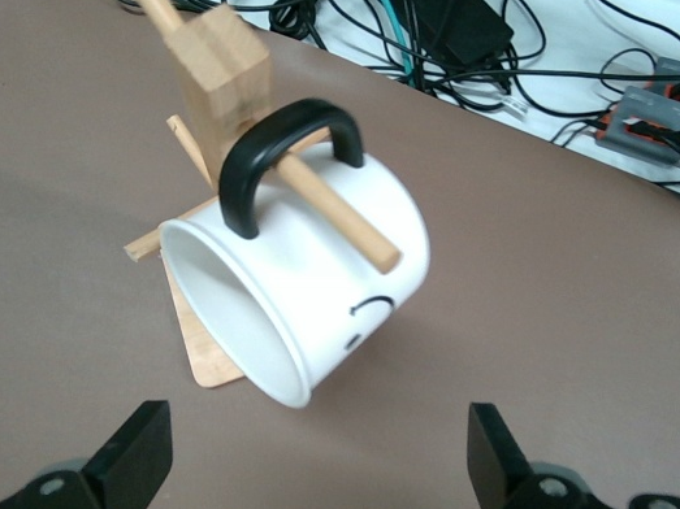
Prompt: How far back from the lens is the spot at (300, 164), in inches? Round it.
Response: About 7 in.

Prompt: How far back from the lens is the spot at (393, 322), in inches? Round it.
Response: About 19 in.

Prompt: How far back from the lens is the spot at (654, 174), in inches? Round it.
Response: About 22 in.

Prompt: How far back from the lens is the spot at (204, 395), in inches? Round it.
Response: About 18 in.

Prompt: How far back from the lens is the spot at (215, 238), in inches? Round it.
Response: About 7 in.

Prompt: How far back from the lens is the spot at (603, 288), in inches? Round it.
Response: About 20 in.

